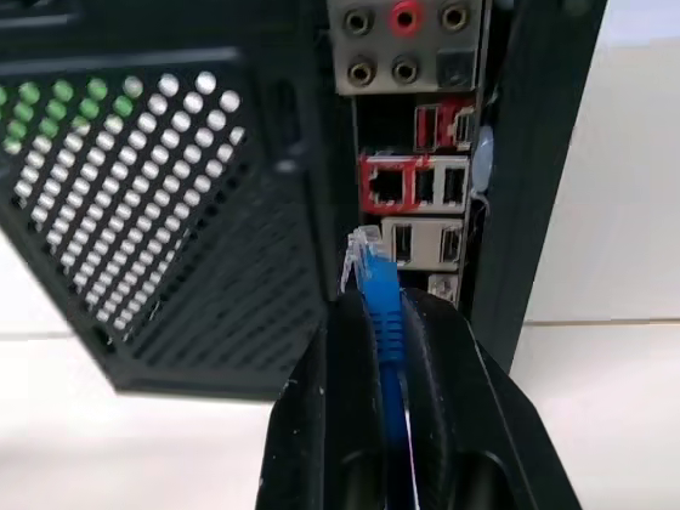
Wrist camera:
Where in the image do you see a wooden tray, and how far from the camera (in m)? I can't spot any wooden tray.
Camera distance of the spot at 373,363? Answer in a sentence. The range from the camera to the spot at 373,363 is 0.069 m.
